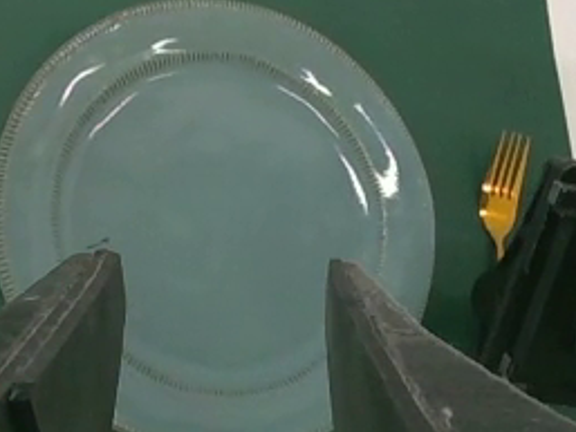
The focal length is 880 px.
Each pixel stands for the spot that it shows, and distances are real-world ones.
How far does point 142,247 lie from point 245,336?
65mm

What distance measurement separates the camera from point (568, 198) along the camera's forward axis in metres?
0.349

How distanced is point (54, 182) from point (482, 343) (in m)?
0.213

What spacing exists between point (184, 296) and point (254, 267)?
0.125ft

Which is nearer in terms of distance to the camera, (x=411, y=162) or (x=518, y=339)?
(x=518, y=339)

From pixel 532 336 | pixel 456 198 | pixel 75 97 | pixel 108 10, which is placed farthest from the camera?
pixel 456 198

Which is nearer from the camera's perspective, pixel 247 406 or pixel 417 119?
pixel 247 406

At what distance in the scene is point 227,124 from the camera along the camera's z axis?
438mm

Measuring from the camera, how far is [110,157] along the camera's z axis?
16.18 inches

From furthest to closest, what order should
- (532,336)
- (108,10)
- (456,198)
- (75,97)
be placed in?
(456,198), (108,10), (75,97), (532,336)

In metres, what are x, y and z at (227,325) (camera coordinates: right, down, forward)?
(-0.029, 0.052, 0.417)

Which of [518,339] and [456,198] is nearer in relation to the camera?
[518,339]

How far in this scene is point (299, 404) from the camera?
0.416 m

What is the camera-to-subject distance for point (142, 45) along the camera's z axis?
42.1 centimetres

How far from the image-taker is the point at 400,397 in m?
0.086

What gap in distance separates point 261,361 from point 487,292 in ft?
0.392

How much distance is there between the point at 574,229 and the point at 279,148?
0.158m

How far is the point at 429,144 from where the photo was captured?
0.493 m

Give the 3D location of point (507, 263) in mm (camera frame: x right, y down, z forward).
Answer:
(103, 22, 420)

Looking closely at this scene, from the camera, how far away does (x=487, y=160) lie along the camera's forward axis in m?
0.507

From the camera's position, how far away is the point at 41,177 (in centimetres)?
39.0

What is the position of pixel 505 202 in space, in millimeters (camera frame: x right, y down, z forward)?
(122, -8, 500)

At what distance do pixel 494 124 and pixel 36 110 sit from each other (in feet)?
0.865
